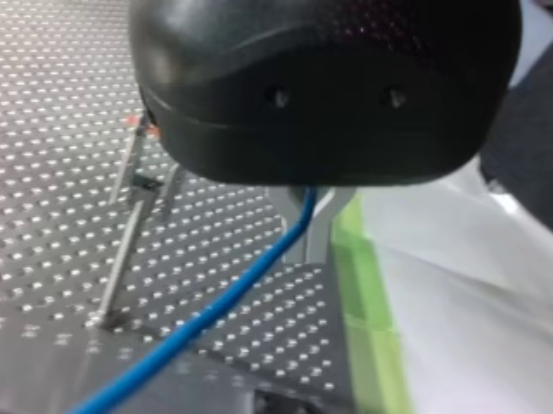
How far back from the lens is the spot at pixel column 123, row 33? Answer in millimetres. 680 mm
How far back from the lens is the spot at pixel column 346, row 223? Answer in millimetres. 567 mm
How far back from the lens is the spot at pixel column 524, row 314? Answer in millimetres. 596 mm
How far back from the lens is the spot at pixel column 49, row 228? Answer in millimetres. 395 mm
How far back from the lens is the spot at pixel column 406, row 345? Answer in millimetres. 462 mm
How far back from the lens is the spot at pixel column 524, row 302? Answer in millimetres. 611 mm
